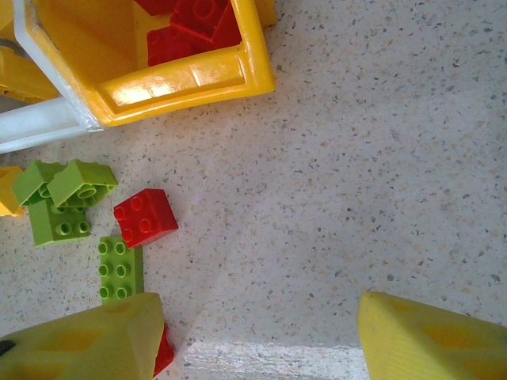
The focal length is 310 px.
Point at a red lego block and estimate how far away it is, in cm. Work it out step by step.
Position in the image: (145, 217)
Edges: (121, 228), (169, 205)
Size in the image = sqrt((169 - 121)^2 + (228 - 205)^2) = 53 px
True size: about 3.6 cm
Distance = focal length * true size / size in the image = 310 * 3.6 / 53 = 21.1 cm
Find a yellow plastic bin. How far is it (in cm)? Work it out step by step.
Position in the image: (90, 39)
Edges: (36, 62), (269, 62)
Size in the image = 269 - 36 = 233 px
True size: about 13.2 cm
Distance = focal length * true size / size in the image = 310 * 13.2 / 233 = 17.6 cm
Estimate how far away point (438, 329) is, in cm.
7.0
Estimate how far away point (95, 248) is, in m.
0.24
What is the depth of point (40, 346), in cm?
6.3
